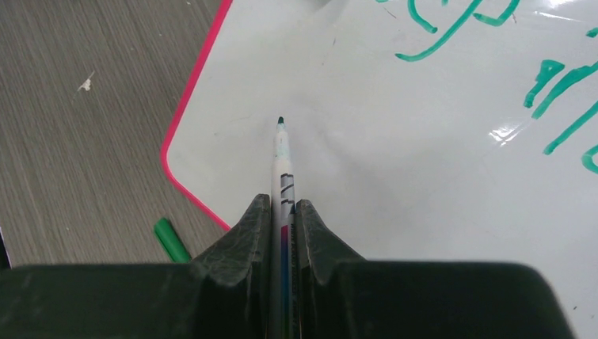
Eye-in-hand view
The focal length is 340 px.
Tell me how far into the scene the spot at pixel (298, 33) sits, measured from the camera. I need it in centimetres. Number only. 18.8
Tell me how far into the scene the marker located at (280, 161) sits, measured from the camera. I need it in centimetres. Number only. 15.4
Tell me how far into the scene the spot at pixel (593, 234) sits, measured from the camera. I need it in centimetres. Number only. 16.7
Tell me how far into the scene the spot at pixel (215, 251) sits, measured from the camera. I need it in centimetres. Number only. 8.9
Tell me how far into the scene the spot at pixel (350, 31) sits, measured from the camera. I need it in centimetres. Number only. 17.7
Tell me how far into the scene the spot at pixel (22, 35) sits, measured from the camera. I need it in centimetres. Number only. 30.9
